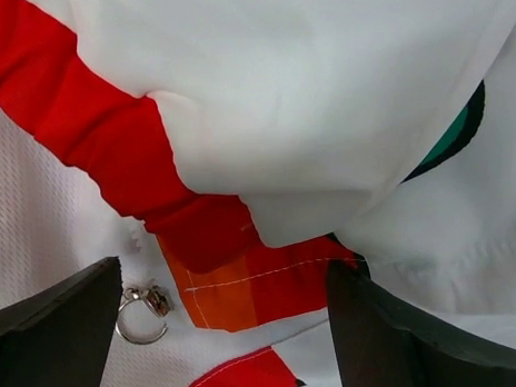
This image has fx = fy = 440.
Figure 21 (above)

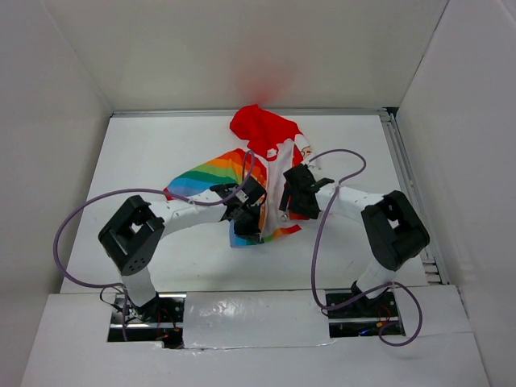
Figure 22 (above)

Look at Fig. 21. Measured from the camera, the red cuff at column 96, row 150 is 10.8 centimeters away.
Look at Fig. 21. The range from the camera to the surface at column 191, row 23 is 9.7 centimeters.
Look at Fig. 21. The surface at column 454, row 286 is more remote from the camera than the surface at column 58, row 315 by 4.6 centimeters.
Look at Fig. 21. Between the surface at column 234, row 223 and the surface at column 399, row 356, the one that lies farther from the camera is the surface at column 234, row 223.
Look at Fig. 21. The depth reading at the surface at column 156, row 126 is 10.7 centimeters.
